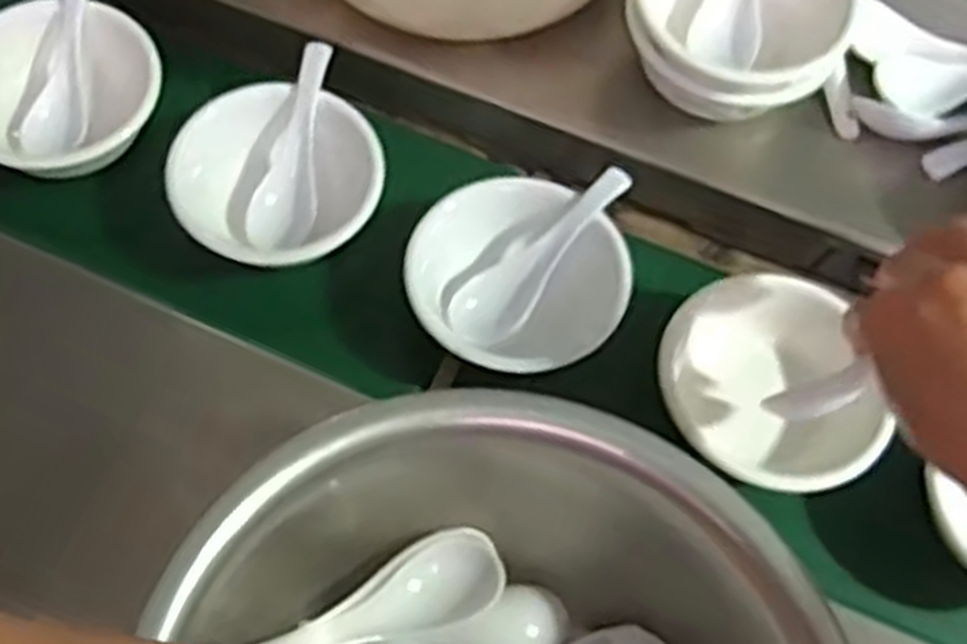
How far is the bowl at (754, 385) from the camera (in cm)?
50.5
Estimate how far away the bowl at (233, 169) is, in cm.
54.9
